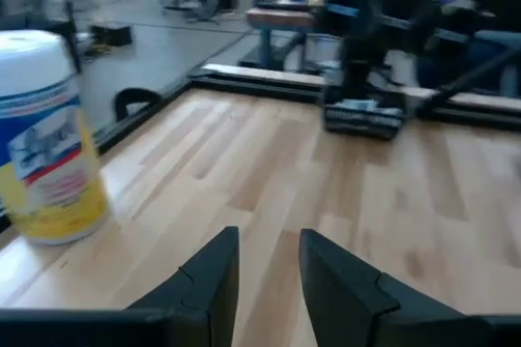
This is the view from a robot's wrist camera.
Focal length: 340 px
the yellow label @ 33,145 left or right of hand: left
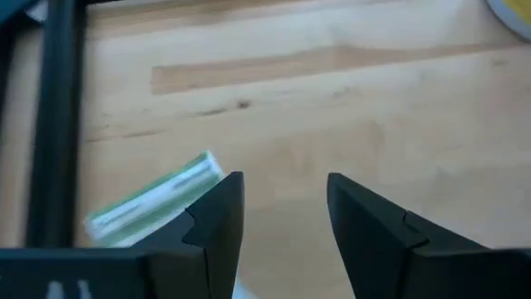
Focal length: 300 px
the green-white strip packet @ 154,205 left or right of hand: left
